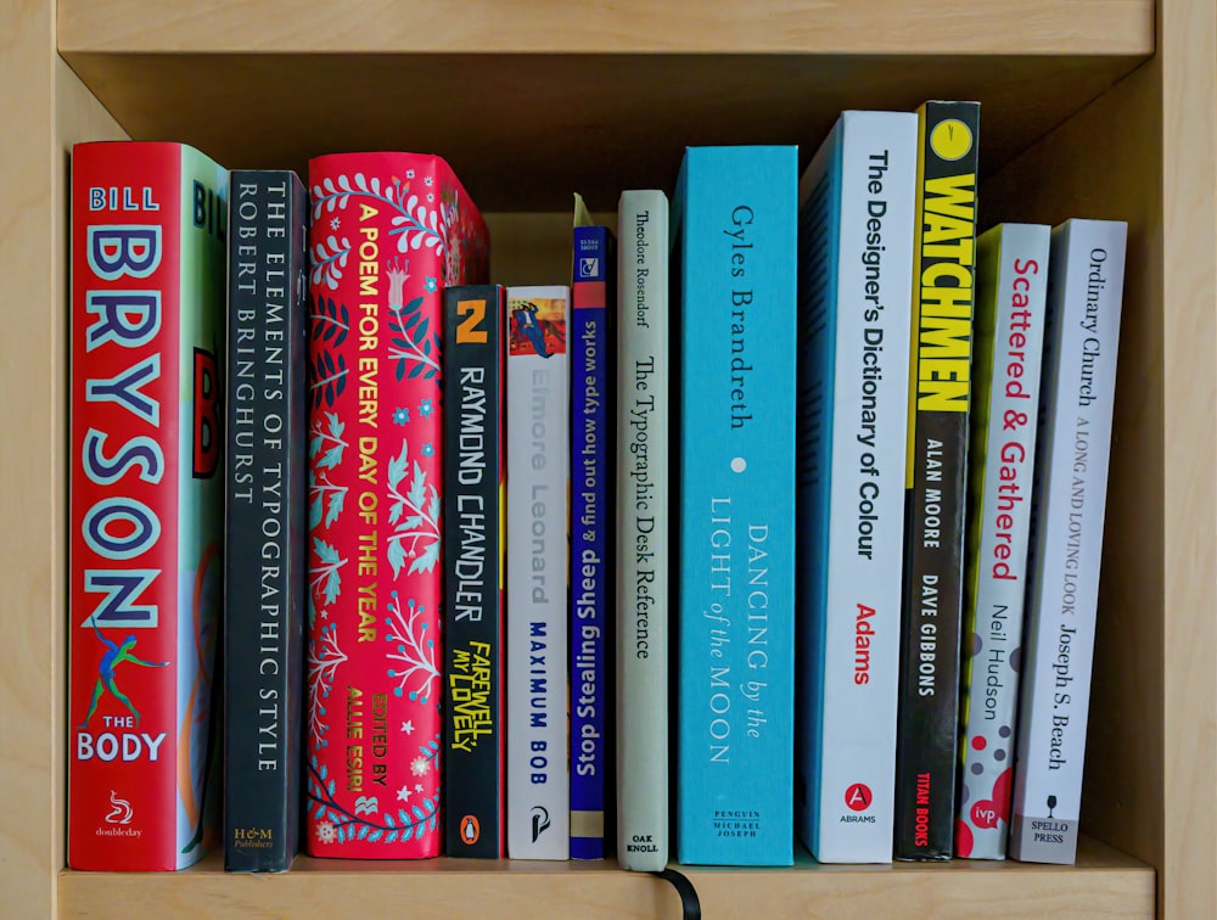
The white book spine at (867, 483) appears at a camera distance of 50.6 centimeters.
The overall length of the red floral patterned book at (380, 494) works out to 23.7 centimeters.
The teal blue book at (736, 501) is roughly 3.7 centimeters across.
